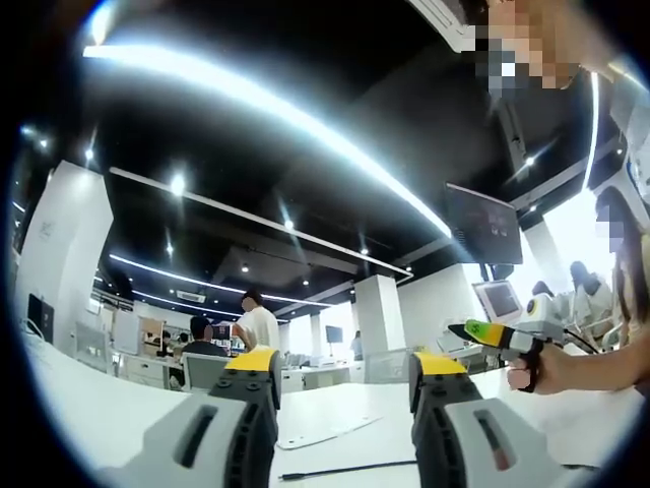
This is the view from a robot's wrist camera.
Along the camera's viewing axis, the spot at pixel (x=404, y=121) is 1.90 m out.
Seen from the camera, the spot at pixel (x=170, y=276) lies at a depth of 4.01 m.
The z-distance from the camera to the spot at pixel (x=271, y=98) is 1.29 m.
